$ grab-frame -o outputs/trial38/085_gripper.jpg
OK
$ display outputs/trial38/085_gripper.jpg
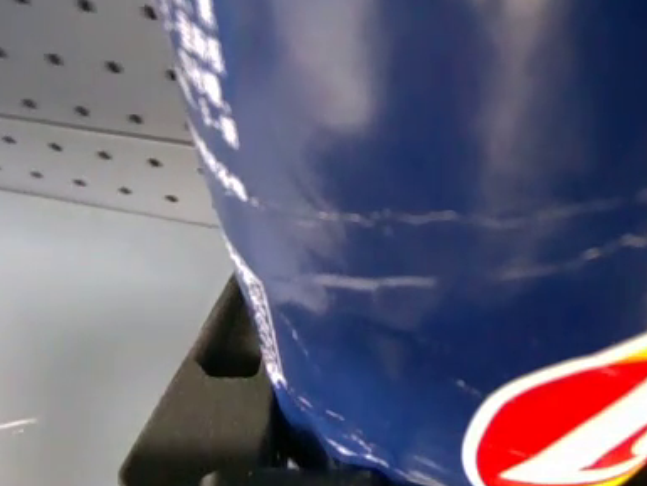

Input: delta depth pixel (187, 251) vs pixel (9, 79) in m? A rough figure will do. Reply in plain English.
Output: About 0.05 metres.
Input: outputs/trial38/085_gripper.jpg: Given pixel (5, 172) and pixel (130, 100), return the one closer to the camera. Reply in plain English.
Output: Pixel (130, 100) is in front.
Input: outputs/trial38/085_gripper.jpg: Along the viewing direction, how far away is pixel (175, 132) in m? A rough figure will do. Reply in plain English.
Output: Maybe 0.24 metres.
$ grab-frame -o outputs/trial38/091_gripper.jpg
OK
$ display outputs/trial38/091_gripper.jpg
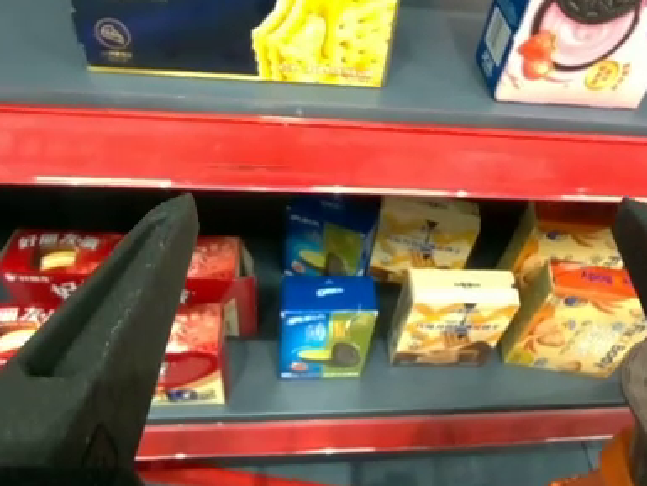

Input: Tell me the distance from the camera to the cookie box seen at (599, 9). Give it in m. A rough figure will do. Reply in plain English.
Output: It's 0.25 metres away.
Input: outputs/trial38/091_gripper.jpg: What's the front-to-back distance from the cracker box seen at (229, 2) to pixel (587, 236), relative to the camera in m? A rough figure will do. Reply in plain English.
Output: Something like 0.34 metres.
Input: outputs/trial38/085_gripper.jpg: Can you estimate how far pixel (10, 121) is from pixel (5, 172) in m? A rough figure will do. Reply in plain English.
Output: They're about 0.05 metres apart.
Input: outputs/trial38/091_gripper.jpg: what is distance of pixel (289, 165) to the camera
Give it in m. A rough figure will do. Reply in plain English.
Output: Roughly 0.27 metres from the viewpoint.
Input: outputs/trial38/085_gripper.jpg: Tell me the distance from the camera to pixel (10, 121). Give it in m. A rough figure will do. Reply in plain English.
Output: Estimated at 0.26 metres.
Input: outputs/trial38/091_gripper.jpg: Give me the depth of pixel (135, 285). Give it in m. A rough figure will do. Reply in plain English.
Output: It's about 0.10 metres away.
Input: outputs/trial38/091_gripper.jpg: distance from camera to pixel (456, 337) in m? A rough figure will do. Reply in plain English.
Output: Approximately 0.57 metres.
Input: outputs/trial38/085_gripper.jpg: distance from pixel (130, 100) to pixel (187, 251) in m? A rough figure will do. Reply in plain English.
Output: I'd say 0.09 metres.
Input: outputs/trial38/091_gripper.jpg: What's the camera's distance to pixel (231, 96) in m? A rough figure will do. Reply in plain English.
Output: Maybe 0.27 metres.
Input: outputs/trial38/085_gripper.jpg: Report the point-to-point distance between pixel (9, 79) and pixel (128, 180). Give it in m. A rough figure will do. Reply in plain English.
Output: That's roughly 0.06 metres.
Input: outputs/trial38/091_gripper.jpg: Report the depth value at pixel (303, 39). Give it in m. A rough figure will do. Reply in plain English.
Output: Its depth is about 0.26 metres.
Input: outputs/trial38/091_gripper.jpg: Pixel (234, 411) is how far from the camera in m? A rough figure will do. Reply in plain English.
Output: Roughly 0.57 metres from the viewpoint.
